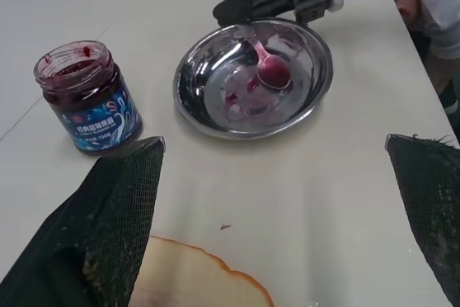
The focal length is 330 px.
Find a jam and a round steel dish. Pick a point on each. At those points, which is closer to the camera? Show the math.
Jam: at (78, 75), depth ≈ 22.5 cm
Round steel dish: at (213, 96), depth ≈ 30.7 cm
Comparison: 22.5 < 30.7
Answer: jam
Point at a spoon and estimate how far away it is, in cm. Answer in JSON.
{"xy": [272, 68], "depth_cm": 31.1}
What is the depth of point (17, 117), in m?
0.316
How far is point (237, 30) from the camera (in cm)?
32.5
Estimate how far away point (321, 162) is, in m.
0.242
